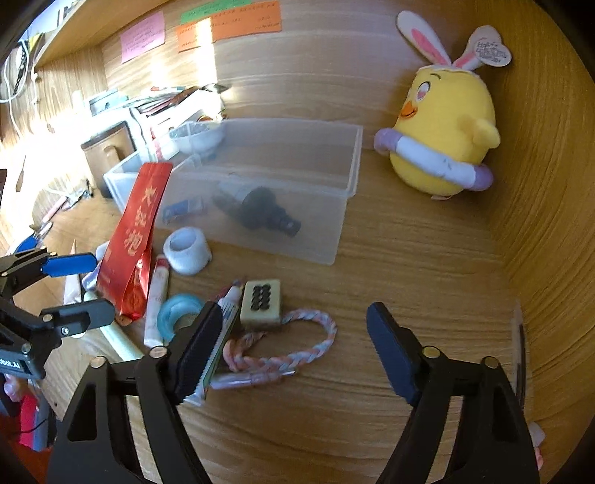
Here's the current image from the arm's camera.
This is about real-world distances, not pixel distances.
**Question:** Checking: how far is point (466, 322) from point (314, 254)?
**Answer:** Straight line: 142 millimetres.

**Question:** Find the depth of point (466, 322).
**Answer:** Depth: 140 millimetres.

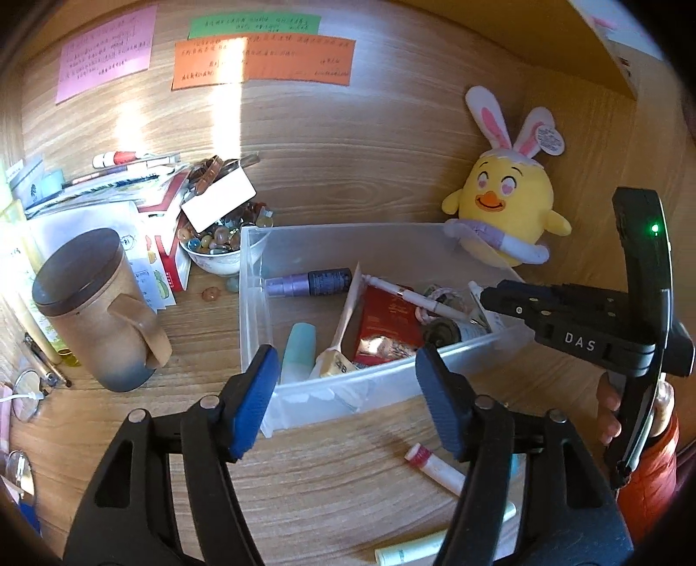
**Question:** Checking: how far is point (152, 383) from point (398, 133)?
**Answer:** Straight line: 408 millimetres.

**Question:** Find the depth of point (272, 418).
**Answer:** Depth: 149 millimetres.

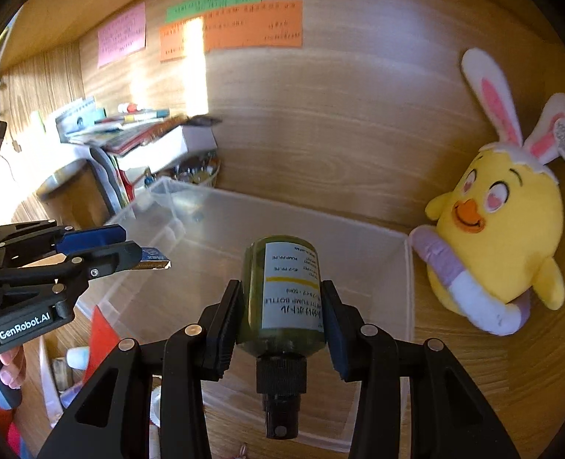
**Question:** Checking: how far is point (350, 222) from point (413, 155)?
**Answer:** Straight line: 143 millimetres.

**Question:** Find the depth of point (383, 136).
**Answer:** Depth: 235 millimetres.

